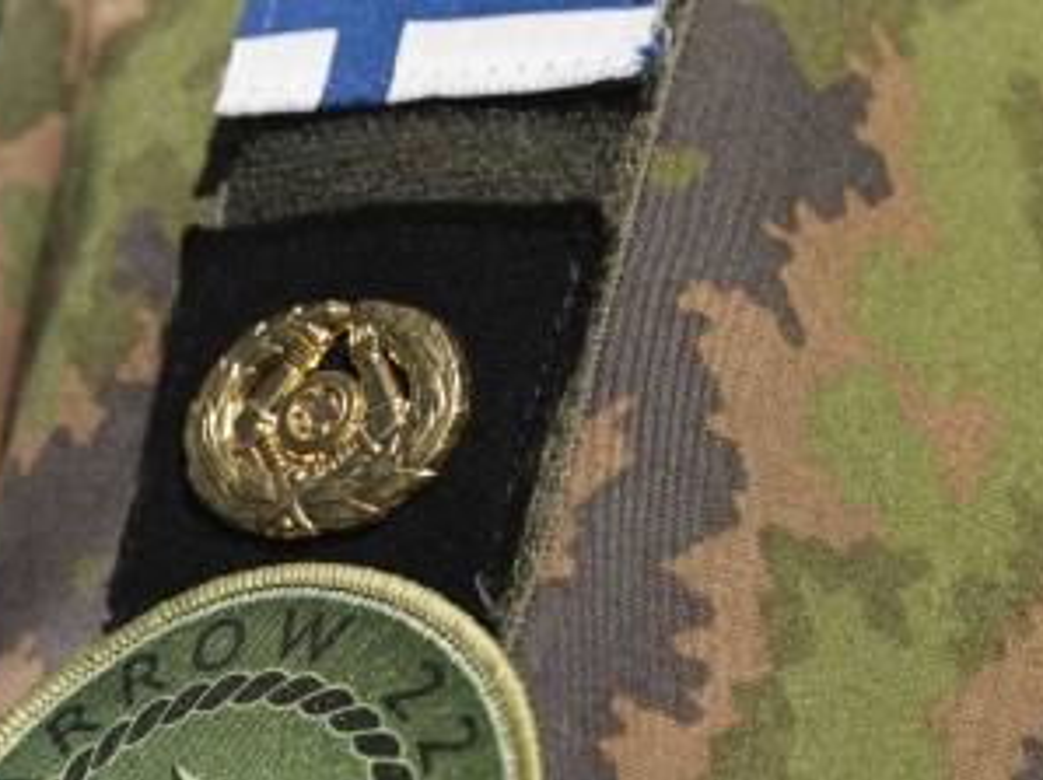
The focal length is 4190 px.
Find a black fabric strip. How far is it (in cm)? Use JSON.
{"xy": [414, 267], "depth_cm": 49.4}
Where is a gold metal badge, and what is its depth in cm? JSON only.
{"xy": [327, 417], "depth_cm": 49.1}
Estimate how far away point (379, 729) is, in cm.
46.4
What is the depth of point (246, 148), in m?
0.53
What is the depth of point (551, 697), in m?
0.47
